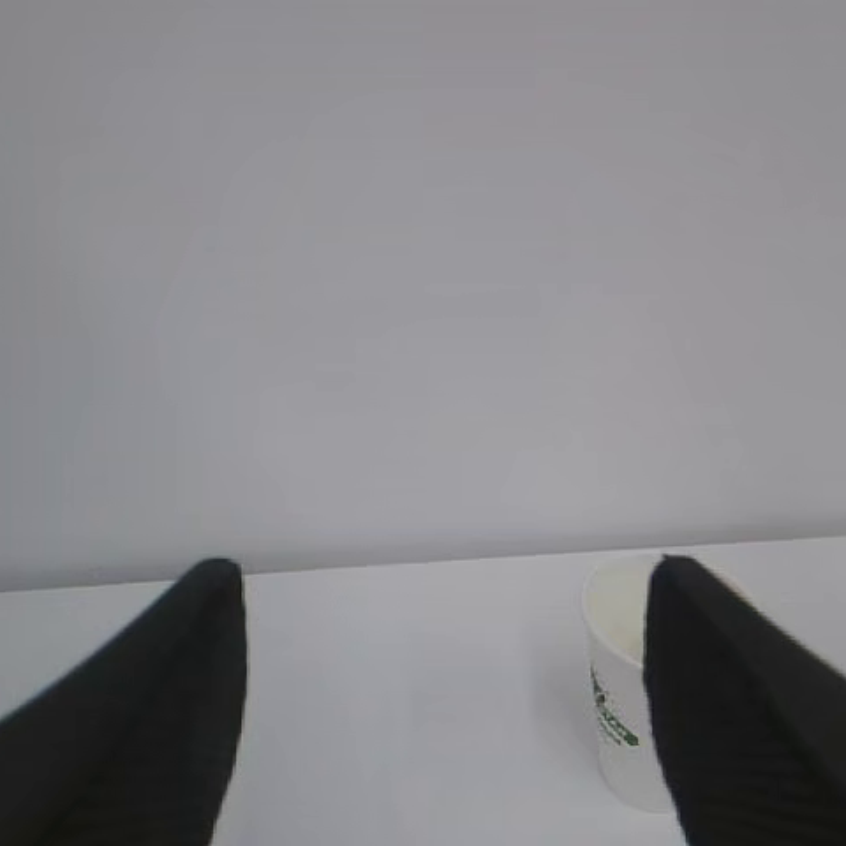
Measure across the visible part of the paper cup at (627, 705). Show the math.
True size: about 12.7 cm
Endpoints: (620, 560), (632, 804)
Apparent size = sqrt((632 - 620)^2 + (804 - 560)^2) = 244 px
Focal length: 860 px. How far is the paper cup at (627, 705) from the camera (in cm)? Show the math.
Depth = focal length * true size / apparent size = 860 * 12.7 / 244 = 44.8 cm
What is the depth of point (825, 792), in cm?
7.0
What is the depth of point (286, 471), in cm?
61.6
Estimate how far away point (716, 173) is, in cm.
51.1
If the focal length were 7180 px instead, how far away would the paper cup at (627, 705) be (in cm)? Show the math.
Depth = focal length * true size / apparent size = 7180 * 12.7 / 244 = 373.7 cm
